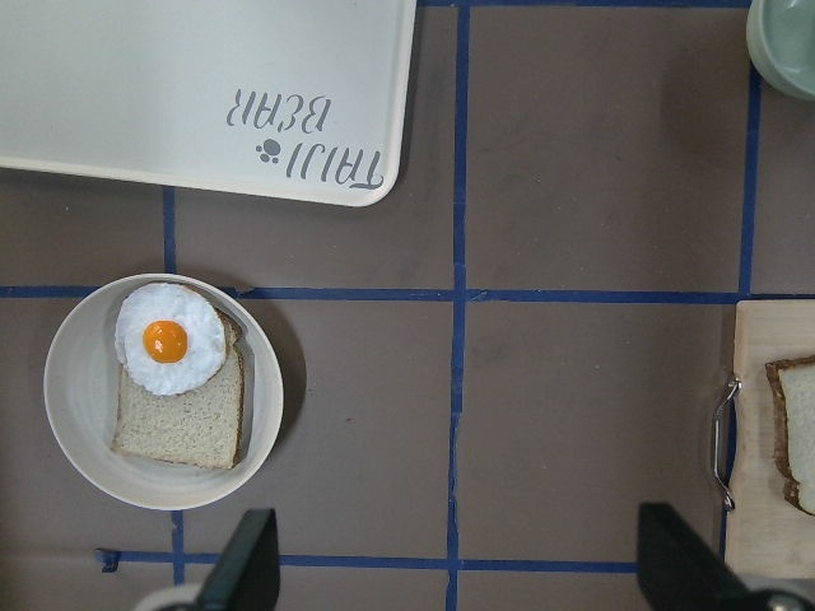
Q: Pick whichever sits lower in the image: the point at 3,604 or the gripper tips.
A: The point at 3,604 is lower in the image.
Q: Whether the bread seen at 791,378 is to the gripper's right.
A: yes
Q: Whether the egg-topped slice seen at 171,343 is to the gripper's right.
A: no
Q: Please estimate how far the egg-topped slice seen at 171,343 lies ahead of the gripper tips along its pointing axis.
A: I'd say 0.317 m.
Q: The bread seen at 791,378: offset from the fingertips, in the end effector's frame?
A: The gripper should go 0.290 m right, 0.035 m down and 0.309 m forward.
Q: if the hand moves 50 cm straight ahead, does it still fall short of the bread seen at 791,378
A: no
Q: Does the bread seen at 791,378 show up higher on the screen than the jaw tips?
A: Yes.
